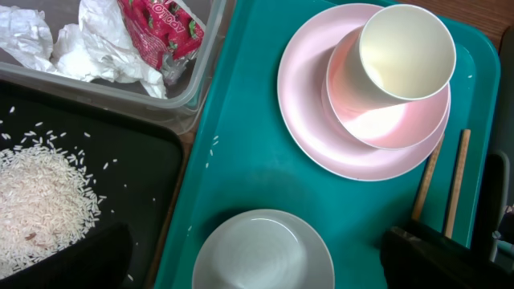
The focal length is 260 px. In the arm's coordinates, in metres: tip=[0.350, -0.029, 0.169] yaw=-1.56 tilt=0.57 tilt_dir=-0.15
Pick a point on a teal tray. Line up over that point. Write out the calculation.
Teal tray: at (261, 175)
Where the gripper would land: (238, 196)
Error right in the picture ≈ 0.022 m
Error up in the picture ≈ 0.022 m
Picture right, in the arm's axes = (cos(yaw), sin(yaw)) = (cos(-1.56), sin(-1.56)) = (0.011, -1.000)
Picture up, in the arm's axes = (-sin(yaw), cos(yaw)) = (1.000, 0.011)
Move = error right · picture right + error up · picture up = 0.022 · (0.011, -1.000) + 0.022 · (1.000, 0.011) = (0.022, -0.022) m
Target = tip + move = (0.350, -0.029) + (0.022, -0.022) = (0.372, -0.051) m
Distance to move = √(0.022² + (-0.022)²) = 0.031 m
Lined up to begin with (within 0.02 m)? 0.031 ≥ 0.02, so no
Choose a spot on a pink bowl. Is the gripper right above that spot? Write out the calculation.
Pink bowl: at (393, 128)
Where the gripper would land: (238, 196)
Error right in the picture ≈ 0.165 m
Error up in the picture ≈ 0.073 m
Picture right, in the arm's axes = (cos(yaw), sin(yaw)) = (cos(-1.56), sin(-1.56)) = (0.011, -1.000)
Picture up, in the arm's axes = (-sin(yaw), cos(yaw)) = (1.000, 0.011)
Move = error right · picture right + error up · picture up = 0.165 · (0.011, -1.000) + 0.073 · (1.000, 0.011) = (0.075, -0.164) m
Target = tip + move = (0.350, -0.029) + (0.075, -0.164) = (0.425, -0.193) m
Distance to move = √(0.075² + (-0.164)²) = 0.180 m
Lined up (within 0.02 m)? 0.180 ≥ 0.02, so no
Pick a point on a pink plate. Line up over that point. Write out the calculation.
Pink plate: at (357, 161)
Where the gripper would land: (238, 196)
Error right in the picture ≈ 0.121 m
Error up in the picture ≈ 0.037 m
Picture right, in the arm's axes = (cos(yaw), sin(yaw)) = (cos(-1.56), sin(-1.56)) = (0.011, -1.000)
Picture up, in the arm's axes = (-sin(yaw), cos(yaw)) = (1.000, 0.011)
Move = error right · picture right + error up · picture up = 0.121 · (0.011, -1.000) + 0.037 · (1.000, 0.011) = (0.038, -0.121) m
Target = tip + move = (0.350, -0.029) + (0.038, -0.121) = (0.388, -0.150) m
Distance to move = √(0.038² + (-0.121)²) = 0.127 m
Lined up to begin with (within 0.02 m)? 0.127 ≥ 0.02, so no
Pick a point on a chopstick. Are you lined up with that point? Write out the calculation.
Chopstick: at (467, 133)
Where the gripper would land: (238, 196)
Error right in the picture ≈ 0.256 m
Error up in the picture ≈ 0.070 m
Picture right, in the arm's axes = (cos(yaw), sin(yaw)) = (cos(-1.56), sin(-1.56)) = (0.011, -1.000)
Picture up, in the arm's axes = (-sin(yaw), cos(yaw)) = (1.000, 0.011)
Move = error right · picture right + error up · picture up = 0.256 · (0.011, -1.000) + 0.070 · (1.000, 0.011) = (0.073, -0.255) m
Target = tip + move = (0.350, -0.029) + (0.073, -0.255) = (0.423, -0.284) m
Distance to move = √(0.073² + (-0.255)²) = 0.265 m
Lined up (within 0.02 m)? 0.265 ≥ 0.02, so no
